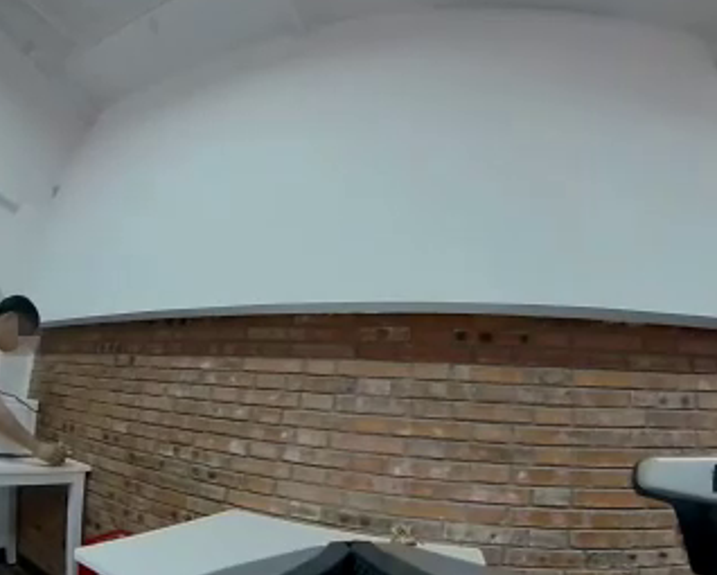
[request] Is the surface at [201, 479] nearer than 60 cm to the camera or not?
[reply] No
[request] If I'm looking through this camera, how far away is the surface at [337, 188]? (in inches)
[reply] 47.1
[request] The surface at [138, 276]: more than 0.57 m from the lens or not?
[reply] Yes
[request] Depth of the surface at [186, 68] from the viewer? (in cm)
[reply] 198.1
